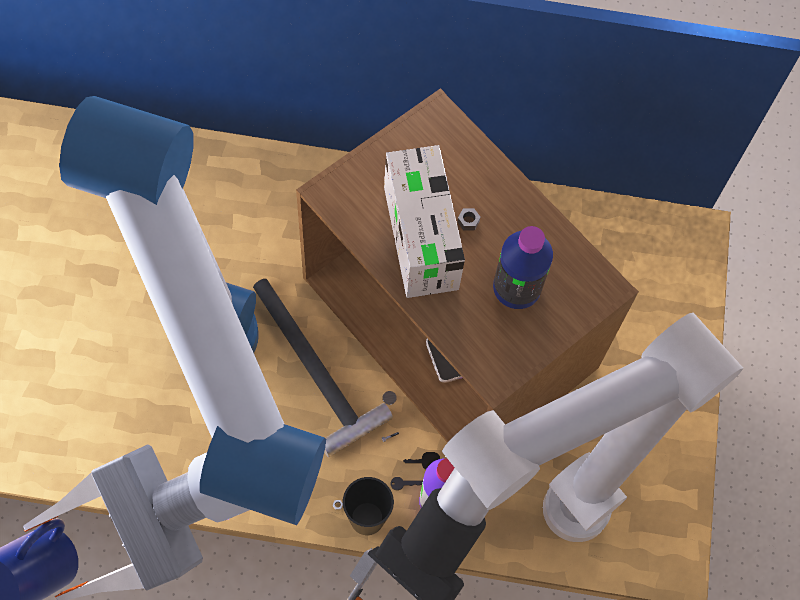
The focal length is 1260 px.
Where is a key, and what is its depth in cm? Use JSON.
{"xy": [425, 459], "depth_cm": 183.1}
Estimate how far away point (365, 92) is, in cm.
204.9
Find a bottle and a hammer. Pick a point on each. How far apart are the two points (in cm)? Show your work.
Bottle: at (522, 268), depth ≈ 152.5 cm
Hammer: at (322, 377), depth ≈ 185.2 cm
Gap in the image plane ≈ 30.2 cm
Depth gap = 185.2 - 152.5 = 32.7 cm
Distance = √(gap in the image plane² + depth gap²) = √(30.2² + 32.7²) = 44.5 cm
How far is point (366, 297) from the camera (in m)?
1.923
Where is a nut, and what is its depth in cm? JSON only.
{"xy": [469, 213], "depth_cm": 166.5}
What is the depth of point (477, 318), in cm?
161.5
